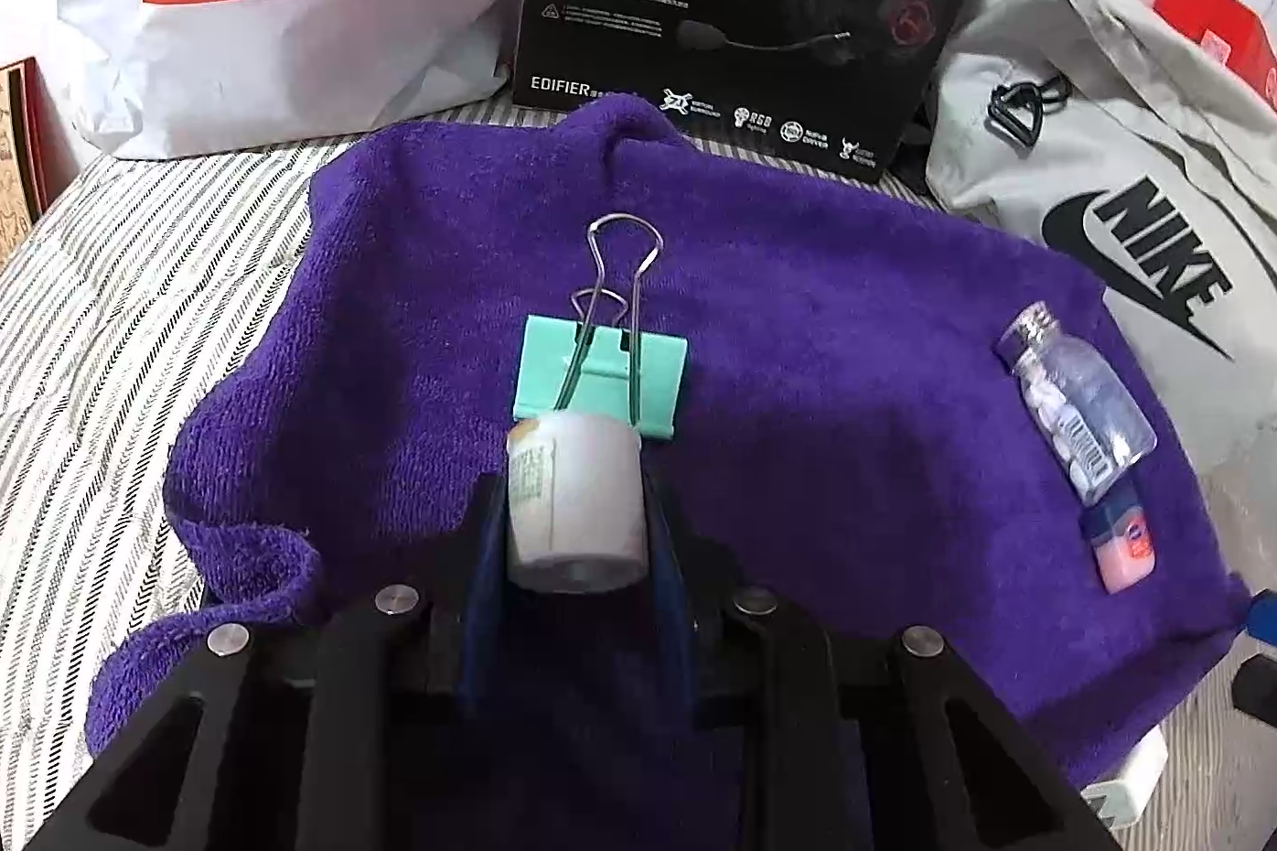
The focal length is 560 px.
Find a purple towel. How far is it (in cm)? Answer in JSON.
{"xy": [874, 469], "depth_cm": 14.7}
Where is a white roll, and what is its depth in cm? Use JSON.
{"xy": [574, 478], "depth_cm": 10.4}
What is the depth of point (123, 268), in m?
0.162
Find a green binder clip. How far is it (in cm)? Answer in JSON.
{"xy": [616, 371], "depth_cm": 13.7}
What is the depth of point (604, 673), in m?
0.104
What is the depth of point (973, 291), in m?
0.201
